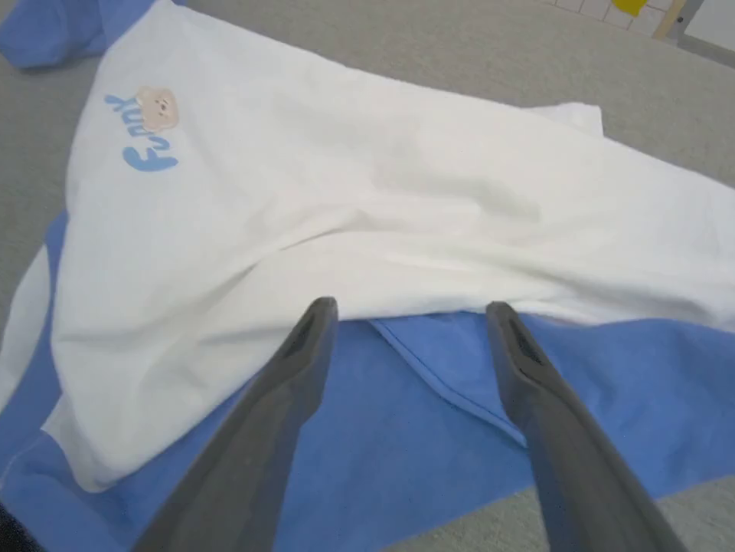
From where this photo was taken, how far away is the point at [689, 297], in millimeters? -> Approx. 162mm
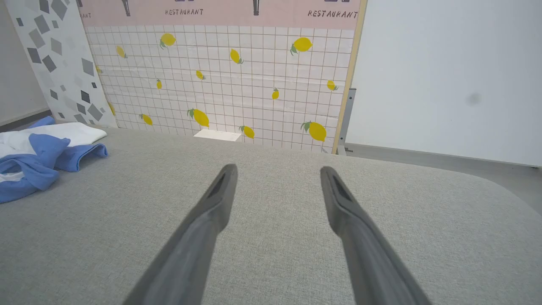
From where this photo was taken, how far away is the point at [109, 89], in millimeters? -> Approx. 1109mm
